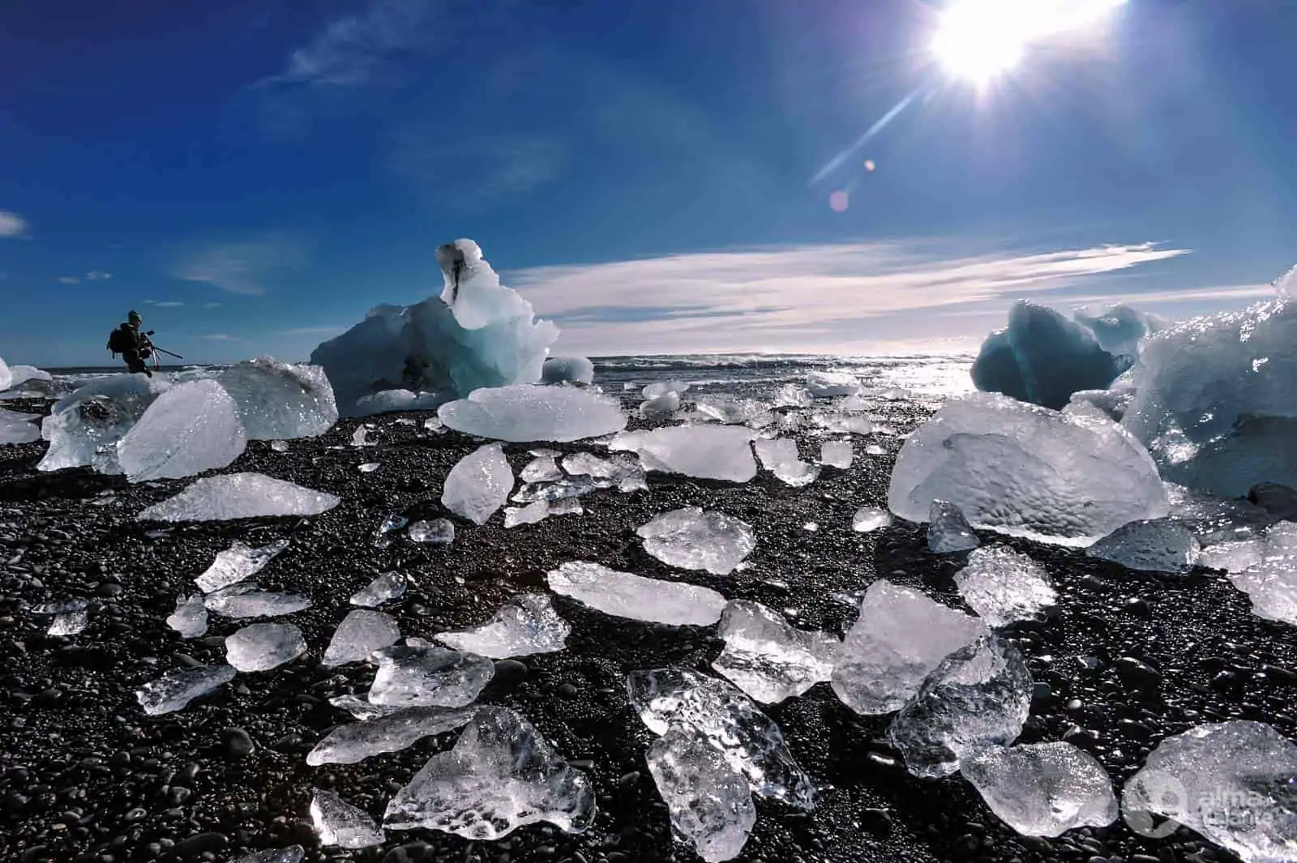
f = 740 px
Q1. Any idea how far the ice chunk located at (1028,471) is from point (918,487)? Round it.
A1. Going straight from the ice chunk located at (1028,471) to point (918,487) covers 0.3 metres.

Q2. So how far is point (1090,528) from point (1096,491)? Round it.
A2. The real-world distance between point (1090,528) and point (1096,491) is approximately 0.1 metres.

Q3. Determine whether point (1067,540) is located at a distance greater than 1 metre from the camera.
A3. Yes

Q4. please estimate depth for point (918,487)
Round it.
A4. From the look of it, point (918,487) is 2.2 metres from the camera.

